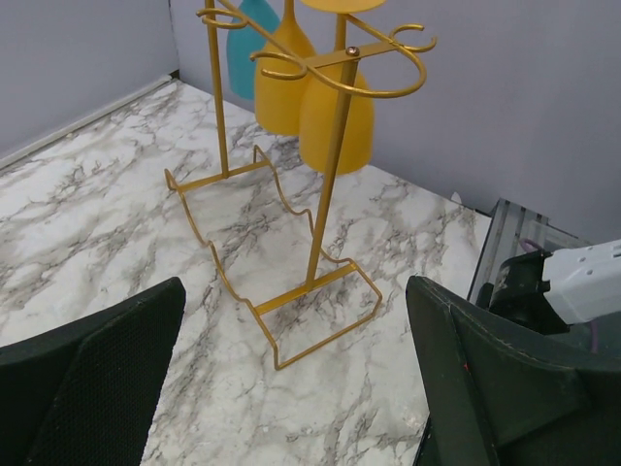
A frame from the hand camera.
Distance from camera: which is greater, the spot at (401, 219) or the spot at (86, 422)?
The spot at (401, 219), it's more distant.
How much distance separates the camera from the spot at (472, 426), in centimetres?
9.1 cm, roughly.
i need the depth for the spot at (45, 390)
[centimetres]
Depth: 7.1 cm.
